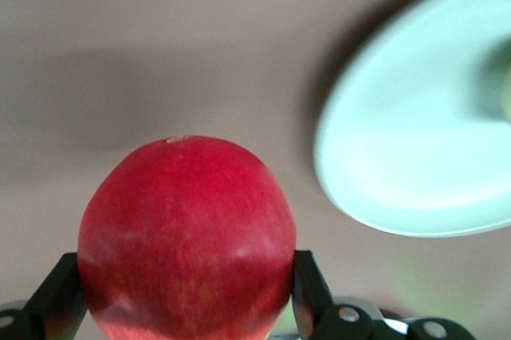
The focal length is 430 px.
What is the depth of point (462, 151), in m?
0.30
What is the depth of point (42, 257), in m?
0.38
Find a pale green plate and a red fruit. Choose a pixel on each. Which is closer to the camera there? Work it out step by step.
Pale green plate: pixel (421, 158), depth ≈ 30.3 cm
Red fruit: pixel (185, 252), depth ≈ 12.0 cm
Compare the depths: 12.0 < 30.3
Answer: red fruit
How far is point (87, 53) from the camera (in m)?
0.25
